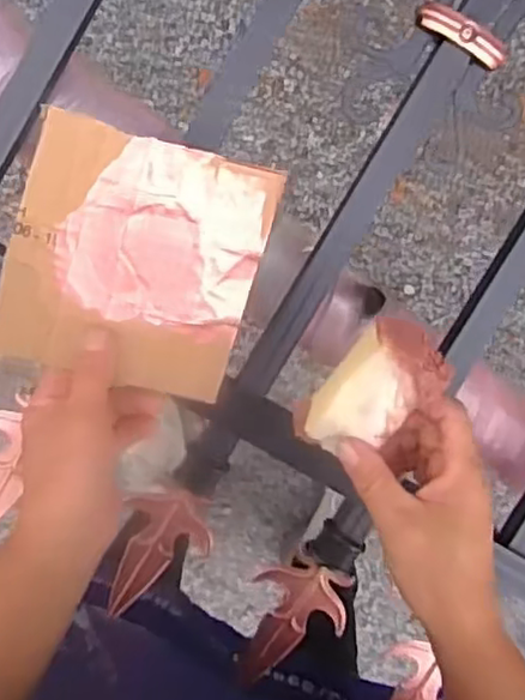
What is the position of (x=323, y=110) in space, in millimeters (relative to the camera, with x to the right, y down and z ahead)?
(97, -383, 1209)

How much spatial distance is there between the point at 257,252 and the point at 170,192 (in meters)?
0.067

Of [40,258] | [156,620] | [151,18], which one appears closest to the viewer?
[40,258]

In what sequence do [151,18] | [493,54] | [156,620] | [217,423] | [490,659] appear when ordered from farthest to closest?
[151,18]
[156,620]
[217,423]
[493,54]
[490,659]

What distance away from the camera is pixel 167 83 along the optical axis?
45.97 inches

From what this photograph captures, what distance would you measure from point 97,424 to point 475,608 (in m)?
0.233

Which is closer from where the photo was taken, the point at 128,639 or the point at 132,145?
the point at 132,145

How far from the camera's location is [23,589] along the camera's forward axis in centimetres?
43.4

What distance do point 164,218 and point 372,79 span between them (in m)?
0.827

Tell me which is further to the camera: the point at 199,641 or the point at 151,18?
the point at 151,18

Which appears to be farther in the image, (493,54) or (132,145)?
(493,54)

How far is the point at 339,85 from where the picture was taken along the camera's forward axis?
120.7 cm

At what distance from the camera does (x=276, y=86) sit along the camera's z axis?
119.4 cm

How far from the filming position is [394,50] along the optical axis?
3.916 feet

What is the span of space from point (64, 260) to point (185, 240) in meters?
0.077

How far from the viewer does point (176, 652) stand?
0.703 meters

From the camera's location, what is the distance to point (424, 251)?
126.6 centimetres

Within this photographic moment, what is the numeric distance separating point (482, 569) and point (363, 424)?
0.098 metres

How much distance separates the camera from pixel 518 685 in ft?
1.390

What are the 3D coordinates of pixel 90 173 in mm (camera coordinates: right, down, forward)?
(-108, -112, 479)

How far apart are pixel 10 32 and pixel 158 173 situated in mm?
232

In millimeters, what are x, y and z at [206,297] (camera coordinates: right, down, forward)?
(-36, -35, 496)

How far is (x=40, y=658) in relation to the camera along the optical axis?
0.427 m
